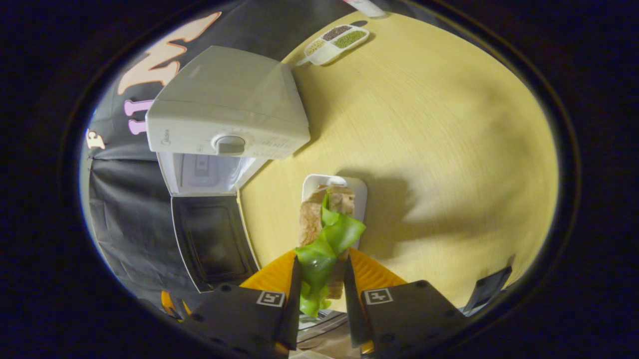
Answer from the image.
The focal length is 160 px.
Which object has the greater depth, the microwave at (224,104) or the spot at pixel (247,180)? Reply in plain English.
The spot at pixel (247,180) is further away.
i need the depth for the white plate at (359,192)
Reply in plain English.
Close to 184 mm.
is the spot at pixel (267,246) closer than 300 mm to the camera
nope
